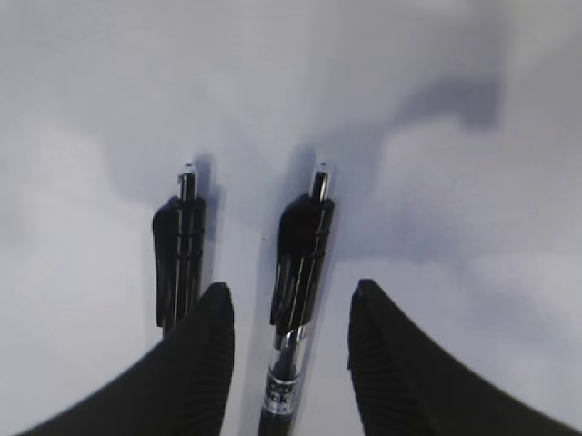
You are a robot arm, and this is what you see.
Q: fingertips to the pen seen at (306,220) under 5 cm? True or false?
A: True.
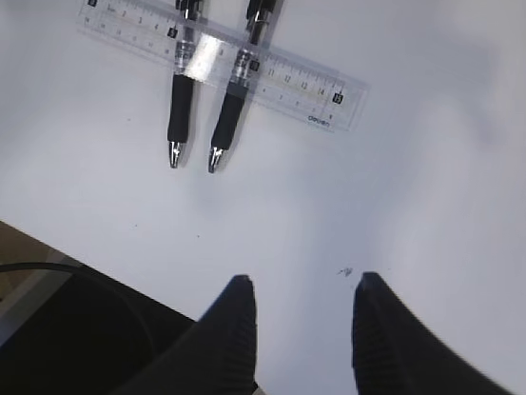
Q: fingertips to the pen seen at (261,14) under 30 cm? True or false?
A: True.
